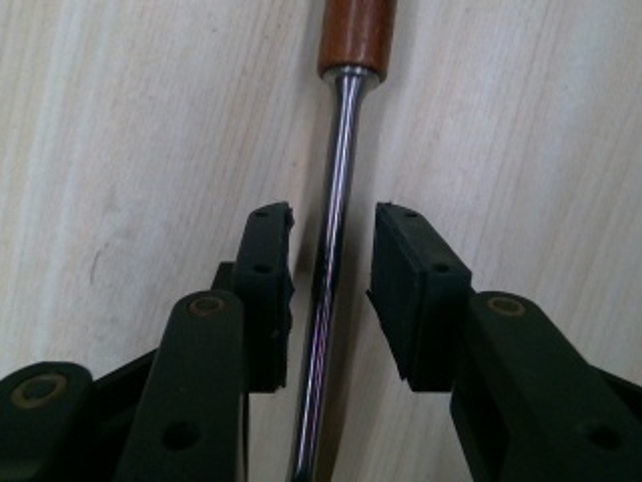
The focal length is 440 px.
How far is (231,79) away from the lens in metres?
0.120

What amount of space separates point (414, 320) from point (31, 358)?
109mm

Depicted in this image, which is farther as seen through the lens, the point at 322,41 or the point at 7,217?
the point at 7,217

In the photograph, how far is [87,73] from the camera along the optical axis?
0.119 metres

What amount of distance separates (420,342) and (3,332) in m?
0.116

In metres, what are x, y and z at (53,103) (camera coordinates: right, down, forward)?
(-0.075, -0.039, 0.119)

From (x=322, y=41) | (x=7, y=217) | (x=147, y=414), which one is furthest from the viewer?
(x=7, y=217)

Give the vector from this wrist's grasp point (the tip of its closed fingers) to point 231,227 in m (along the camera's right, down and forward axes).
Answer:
(-0.030, -0.006, 0.009)

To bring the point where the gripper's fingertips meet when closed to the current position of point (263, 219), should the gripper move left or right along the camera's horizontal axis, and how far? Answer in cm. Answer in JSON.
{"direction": "left", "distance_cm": 1.7}

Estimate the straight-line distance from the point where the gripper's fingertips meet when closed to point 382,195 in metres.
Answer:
0.021

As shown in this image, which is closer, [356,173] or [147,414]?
[147,414]

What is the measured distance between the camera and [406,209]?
9.9 centimetres

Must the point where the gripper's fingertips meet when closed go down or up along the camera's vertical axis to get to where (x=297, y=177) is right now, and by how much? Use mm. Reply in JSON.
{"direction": "up", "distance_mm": 20}

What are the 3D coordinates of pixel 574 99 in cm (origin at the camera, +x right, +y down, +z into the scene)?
(7.0, -3.9, 12.2)

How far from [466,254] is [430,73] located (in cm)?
5.1

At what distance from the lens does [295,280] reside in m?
0.122

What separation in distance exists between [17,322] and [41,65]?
73 millimetres

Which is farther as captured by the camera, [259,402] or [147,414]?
[259,402]

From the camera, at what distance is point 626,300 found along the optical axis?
123 mm

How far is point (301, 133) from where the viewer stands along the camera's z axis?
12.0 centimetres

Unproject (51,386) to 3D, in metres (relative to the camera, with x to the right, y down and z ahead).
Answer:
(-0.036, 0.020, 0.057)

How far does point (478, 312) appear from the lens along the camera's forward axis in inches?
2.82

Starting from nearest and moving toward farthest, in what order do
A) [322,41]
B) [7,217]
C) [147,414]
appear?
[147,414]
[322,41]
[7,217]

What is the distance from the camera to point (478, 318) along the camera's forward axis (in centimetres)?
7.0

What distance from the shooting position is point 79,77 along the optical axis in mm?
119

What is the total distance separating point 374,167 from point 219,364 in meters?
0.078
